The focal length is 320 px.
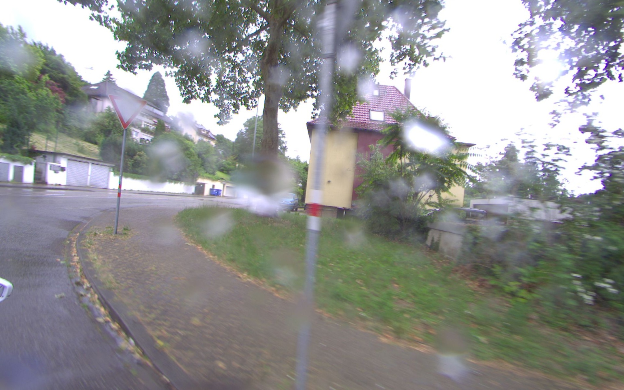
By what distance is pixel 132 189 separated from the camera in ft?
116

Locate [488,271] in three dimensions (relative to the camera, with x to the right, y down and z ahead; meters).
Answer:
(3.37, 1.25, 6.17)

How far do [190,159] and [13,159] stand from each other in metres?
27.5

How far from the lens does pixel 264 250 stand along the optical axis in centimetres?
706

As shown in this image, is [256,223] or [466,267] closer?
[466,267]

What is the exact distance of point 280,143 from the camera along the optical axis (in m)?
11.3

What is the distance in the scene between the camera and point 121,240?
719 cm

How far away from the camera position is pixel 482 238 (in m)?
6.62

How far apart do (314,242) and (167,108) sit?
4860mm

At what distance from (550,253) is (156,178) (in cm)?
4147

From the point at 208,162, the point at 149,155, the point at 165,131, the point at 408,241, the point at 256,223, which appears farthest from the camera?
the point at 208,162

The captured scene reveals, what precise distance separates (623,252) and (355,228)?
32.2 ft

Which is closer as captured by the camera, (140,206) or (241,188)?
(140,206)

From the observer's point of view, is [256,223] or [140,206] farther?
[140,206]

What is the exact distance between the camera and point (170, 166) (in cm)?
4295

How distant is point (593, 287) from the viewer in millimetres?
4559

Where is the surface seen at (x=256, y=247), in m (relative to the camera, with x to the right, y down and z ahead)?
(-1.28, 0.95, 7.25)

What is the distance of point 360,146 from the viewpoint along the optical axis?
2494cm

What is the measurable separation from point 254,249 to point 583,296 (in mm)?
5607

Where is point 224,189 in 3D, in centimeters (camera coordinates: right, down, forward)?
(-1832, -277, 6624)

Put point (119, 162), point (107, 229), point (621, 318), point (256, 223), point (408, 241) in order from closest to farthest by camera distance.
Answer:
point (621, 318) → point (107, 229) → point (256, 223) → point (408, 241) → point (119, 162)

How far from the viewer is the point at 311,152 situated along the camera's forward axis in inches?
1000

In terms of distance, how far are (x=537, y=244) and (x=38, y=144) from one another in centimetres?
4132
